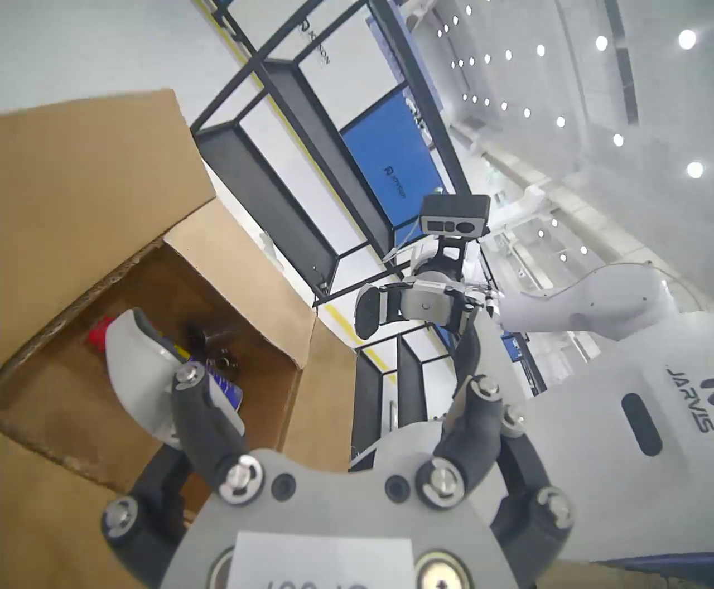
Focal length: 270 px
Depth-wise, of the point at [133, 296] and the point at [527, 87], the nearer is the point at [133, 296].
From where the picture was taken, the point at [101, 558] is about 9.0 in away.
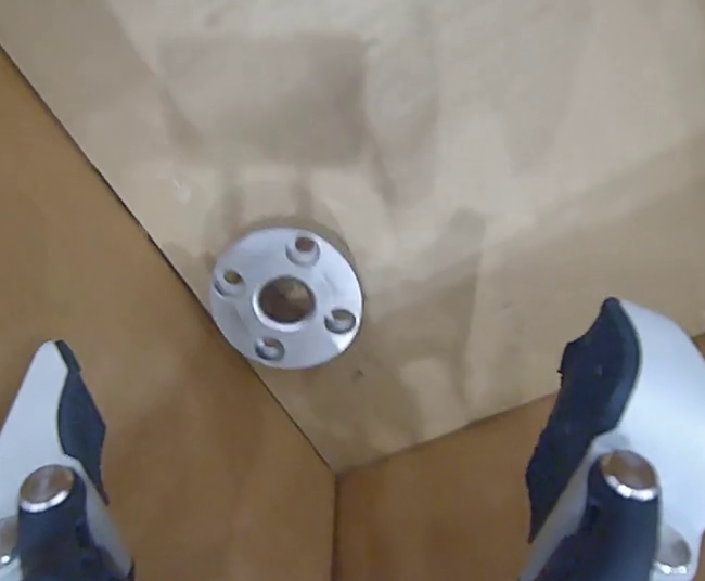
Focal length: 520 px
Depth-wise, of the point at [101, 347] and the point at [166, 258], the nearer is the point at [101, 347].
From where the picture was taken, the point at [397, 530] is about 8.2 in away.
